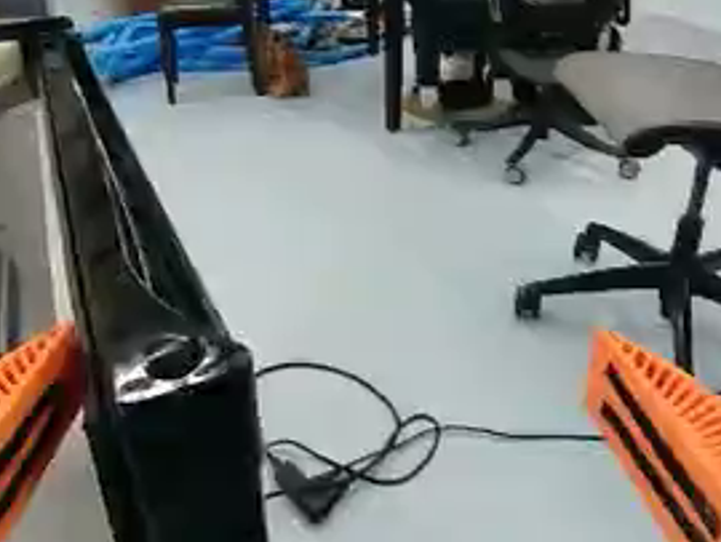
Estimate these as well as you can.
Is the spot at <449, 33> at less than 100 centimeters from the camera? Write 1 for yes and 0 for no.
0
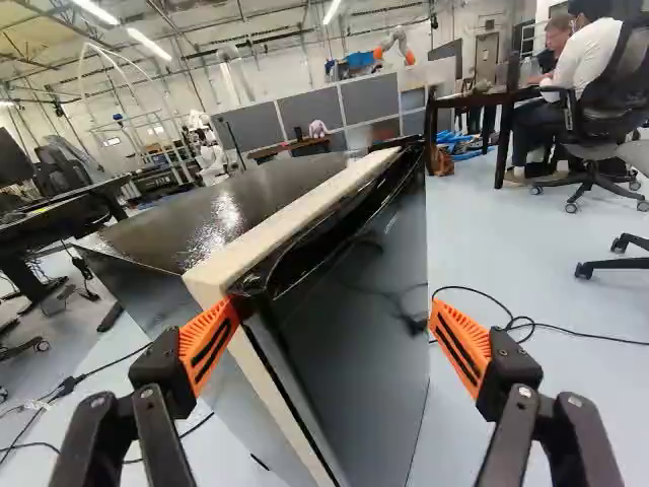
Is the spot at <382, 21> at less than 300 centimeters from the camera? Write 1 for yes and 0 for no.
0
